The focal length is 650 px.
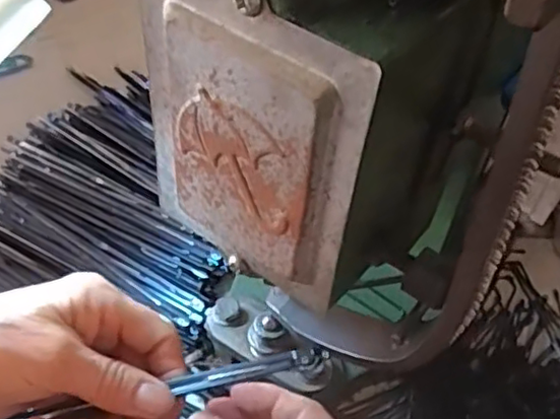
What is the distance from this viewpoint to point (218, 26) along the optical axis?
7.80 inches

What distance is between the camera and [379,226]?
9.96 inches

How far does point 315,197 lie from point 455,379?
228mm

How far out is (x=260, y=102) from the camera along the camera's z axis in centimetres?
20.1

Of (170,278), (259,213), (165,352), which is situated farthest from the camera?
(170,278)

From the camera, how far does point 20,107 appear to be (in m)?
0.54

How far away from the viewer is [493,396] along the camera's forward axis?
389mm

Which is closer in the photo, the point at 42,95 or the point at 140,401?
the point at 140,401

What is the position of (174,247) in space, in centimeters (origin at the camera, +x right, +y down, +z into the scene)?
(-7.0, 2.5, 43.0)

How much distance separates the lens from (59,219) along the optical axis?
0.45 metres

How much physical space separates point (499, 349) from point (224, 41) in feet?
1.00

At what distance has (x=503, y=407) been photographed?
385 mm

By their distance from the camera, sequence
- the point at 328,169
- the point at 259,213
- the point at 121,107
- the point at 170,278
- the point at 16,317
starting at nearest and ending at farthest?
the point at 328,169
the point at 259,213
the point at 16,317
the point at 170,278
the point at 121,107

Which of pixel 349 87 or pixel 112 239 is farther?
pixel 112 239

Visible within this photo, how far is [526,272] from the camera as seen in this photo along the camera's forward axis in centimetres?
46.2

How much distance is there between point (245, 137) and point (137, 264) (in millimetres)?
240

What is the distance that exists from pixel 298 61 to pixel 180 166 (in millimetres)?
81

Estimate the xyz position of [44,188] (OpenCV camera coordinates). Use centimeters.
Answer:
(-16.7, -1.5, 46.7)

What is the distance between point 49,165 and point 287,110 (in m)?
0.33

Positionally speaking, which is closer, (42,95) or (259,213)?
(259,213)

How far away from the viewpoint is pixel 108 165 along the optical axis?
484mm

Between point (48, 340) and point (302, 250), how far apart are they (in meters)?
0.11

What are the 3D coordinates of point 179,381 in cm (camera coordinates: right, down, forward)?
(-4.5, 7.6, 28.7)
